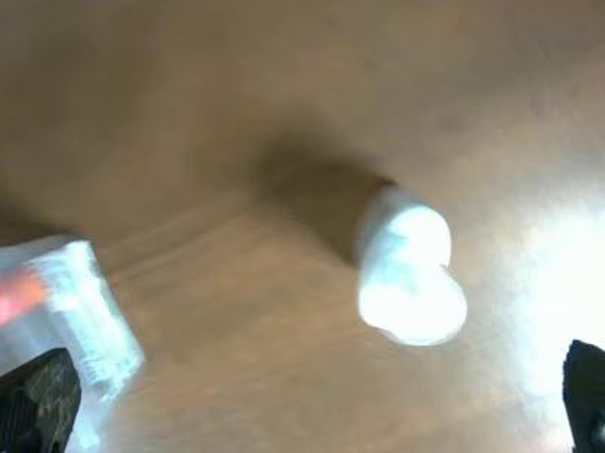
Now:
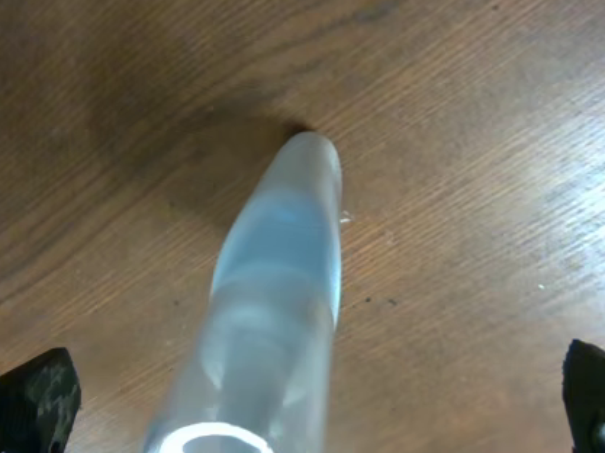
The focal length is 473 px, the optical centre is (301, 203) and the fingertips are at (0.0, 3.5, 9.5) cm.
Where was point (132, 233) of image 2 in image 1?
[261, 235]
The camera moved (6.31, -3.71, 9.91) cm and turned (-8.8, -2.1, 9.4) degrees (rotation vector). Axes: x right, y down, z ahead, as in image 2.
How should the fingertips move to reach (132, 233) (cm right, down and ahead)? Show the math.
In image 1: (261, 235)
Lens distortion: small
Without the rotation = (261, 235) rotated by (8.8, 2.1, -9.4) degrees = (278, 167)
Disparity in x = 278 - 132 = 146 px
Pixels from centre = 278 - 301 = -23 px
Depth = (focal length * move right - pixels from centre * move ahead) / disparity = (473 * 6.31 - (-23) * 9.91) / 146 = (2984.63 - (-227.93)) / 146 = 3212.56 / 146 = 22.0 cm
Right of the camera = (x - centre x) * depth / focal length = (132 - 301) * 22.0 / 473 = -7.9 cm
Down from the camera = (y - centre y) * depth / focal length = (233 - 203) * 22.0 / 473 = 1.4 cm
Offset = (right, down, depth) - fingertips = (-7.9, 1.4, 22.0) - (0.0, 3.5, 9.5) = (-7.9, -2.1, 12.5) cm
Between the fingers? no
